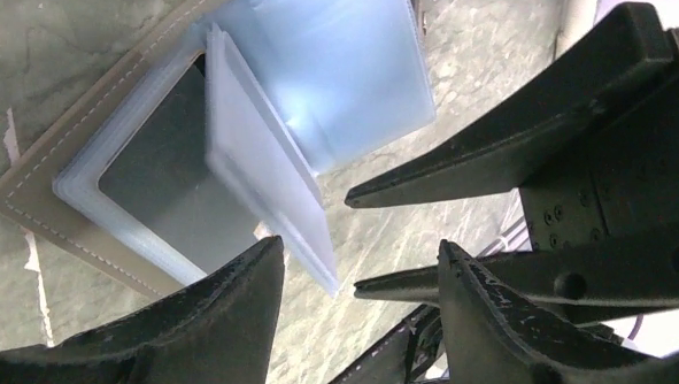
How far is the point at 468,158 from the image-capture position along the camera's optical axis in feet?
0.554

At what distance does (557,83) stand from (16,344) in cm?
18.7

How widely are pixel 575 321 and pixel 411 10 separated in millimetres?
121

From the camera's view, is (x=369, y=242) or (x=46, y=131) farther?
(x=369, y=242)

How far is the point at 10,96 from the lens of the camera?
13.5cm

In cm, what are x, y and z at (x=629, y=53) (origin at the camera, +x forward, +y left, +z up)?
(12.9, -7.9, 3.8)

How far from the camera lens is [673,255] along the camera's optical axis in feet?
0.385

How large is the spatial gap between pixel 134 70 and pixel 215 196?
5.1 centimetres

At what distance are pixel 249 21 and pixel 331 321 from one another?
203 millimetres

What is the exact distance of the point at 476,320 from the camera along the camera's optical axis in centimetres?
9.0

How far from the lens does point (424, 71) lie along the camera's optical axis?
20.3cm

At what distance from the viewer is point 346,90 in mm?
200

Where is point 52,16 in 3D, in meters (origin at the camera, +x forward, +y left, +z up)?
(0.135, 0.075, 0.046)

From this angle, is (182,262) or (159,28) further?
(182,262)

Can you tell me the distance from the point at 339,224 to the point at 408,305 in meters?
0.156

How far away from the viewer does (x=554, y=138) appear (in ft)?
0.524

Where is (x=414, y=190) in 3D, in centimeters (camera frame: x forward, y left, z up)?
(18.8, -2.9, 0.1)

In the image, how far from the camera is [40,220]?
0.152 meters

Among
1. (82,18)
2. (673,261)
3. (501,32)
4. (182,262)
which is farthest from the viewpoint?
(501,32)

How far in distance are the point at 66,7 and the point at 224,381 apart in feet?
0.350

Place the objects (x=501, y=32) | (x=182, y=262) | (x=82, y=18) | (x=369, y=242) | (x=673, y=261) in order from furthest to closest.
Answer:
1. (x=501, y=32)
2. (x=369, y=242)
3. (x=182, y=262)
4. (x=82, y=18)
5. (x=673, y=261)

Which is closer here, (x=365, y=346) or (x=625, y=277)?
(x=625, y=277)

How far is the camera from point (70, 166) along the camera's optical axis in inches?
5.91
